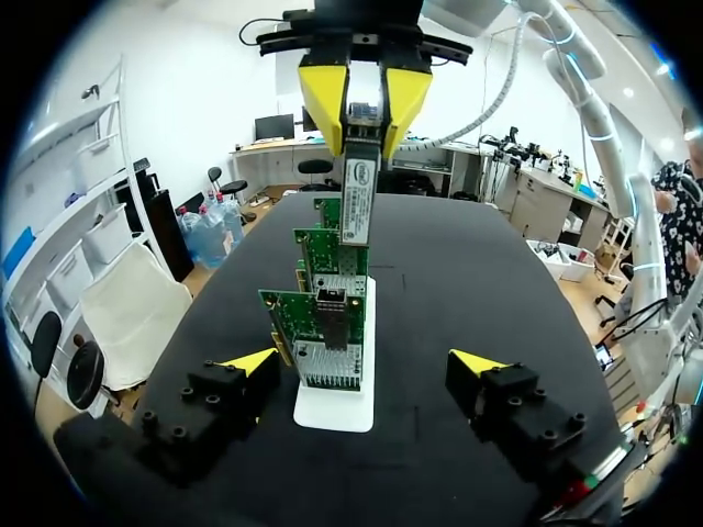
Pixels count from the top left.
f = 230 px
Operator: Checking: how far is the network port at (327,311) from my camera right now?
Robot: 12.2 cm.
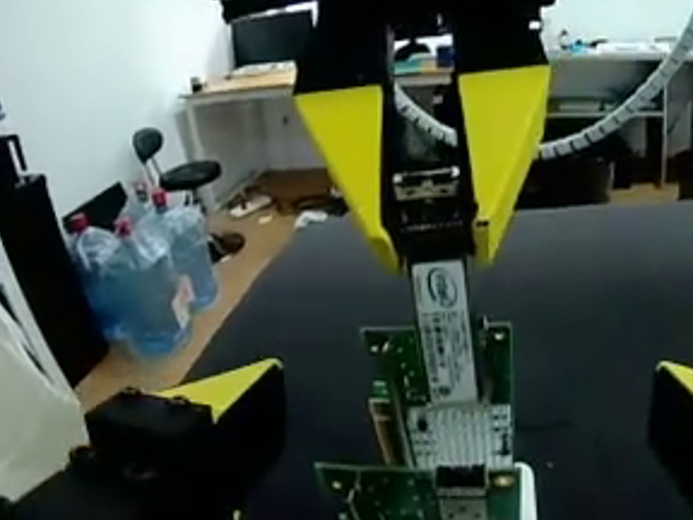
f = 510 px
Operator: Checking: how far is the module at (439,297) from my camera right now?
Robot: 11.0 cm.
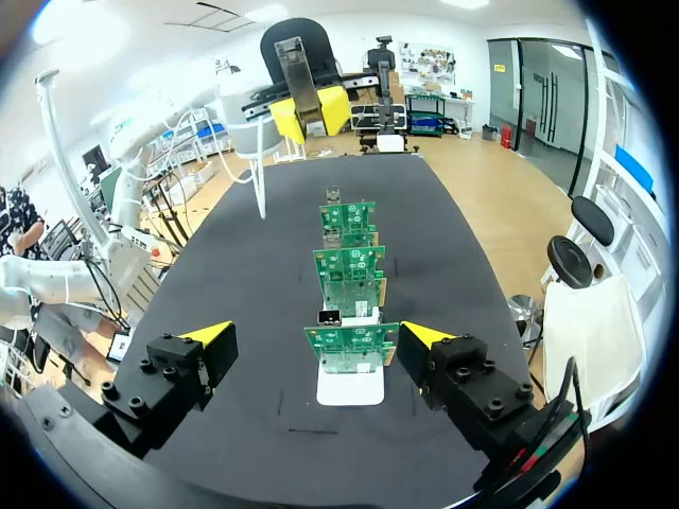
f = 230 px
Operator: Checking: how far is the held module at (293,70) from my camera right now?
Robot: 9.1 cm.
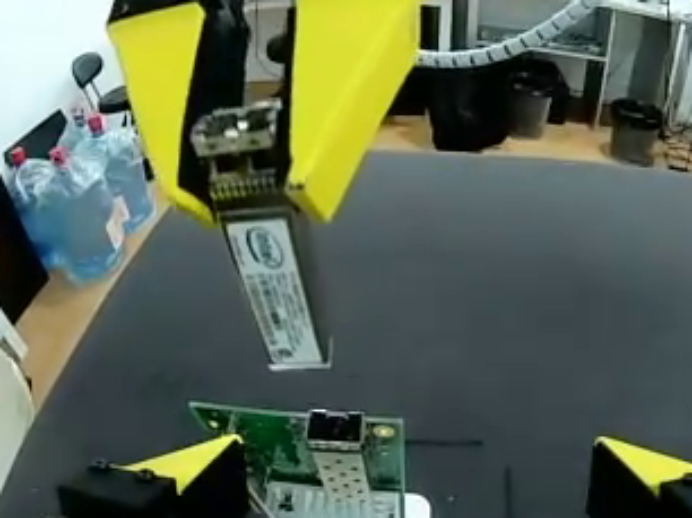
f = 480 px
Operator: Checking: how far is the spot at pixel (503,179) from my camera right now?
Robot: 49.4 cm.
